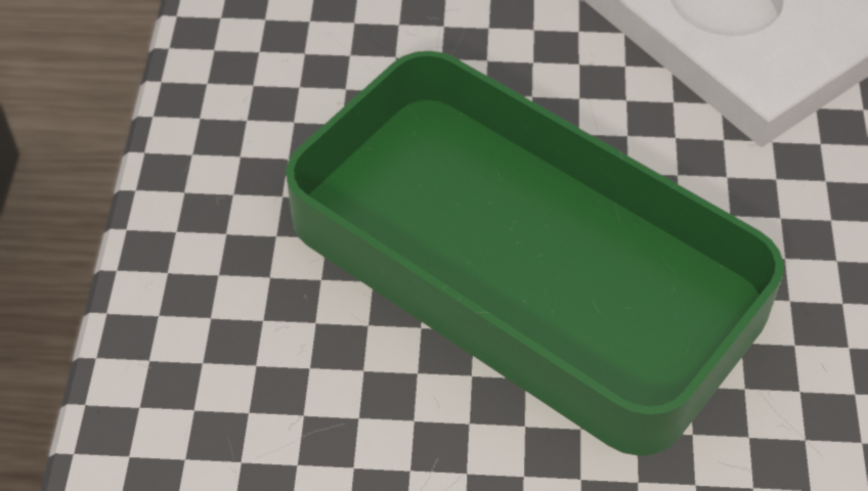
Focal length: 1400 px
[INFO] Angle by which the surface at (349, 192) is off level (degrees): 0
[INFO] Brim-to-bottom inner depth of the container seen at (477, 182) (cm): 1.7
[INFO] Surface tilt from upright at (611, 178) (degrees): 0
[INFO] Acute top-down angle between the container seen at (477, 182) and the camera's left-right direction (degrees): 38
